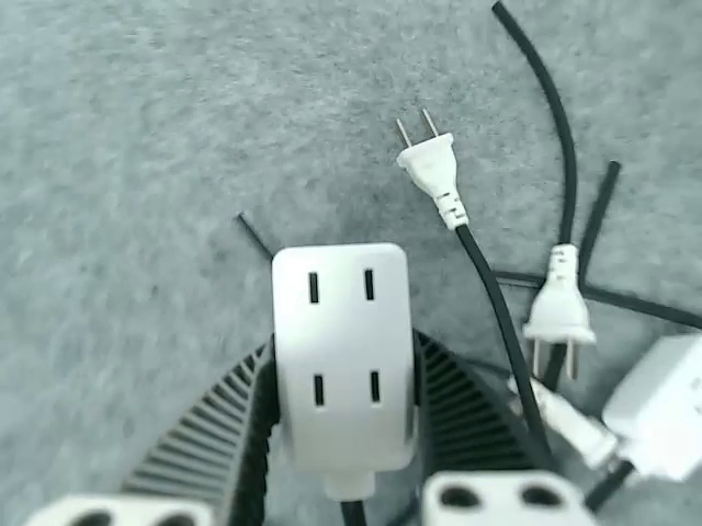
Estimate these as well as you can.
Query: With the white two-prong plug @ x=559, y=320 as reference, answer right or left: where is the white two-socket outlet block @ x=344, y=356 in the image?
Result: left
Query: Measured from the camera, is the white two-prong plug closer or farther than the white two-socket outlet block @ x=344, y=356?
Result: farther
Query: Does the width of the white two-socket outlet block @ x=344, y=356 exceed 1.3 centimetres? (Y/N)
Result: Y
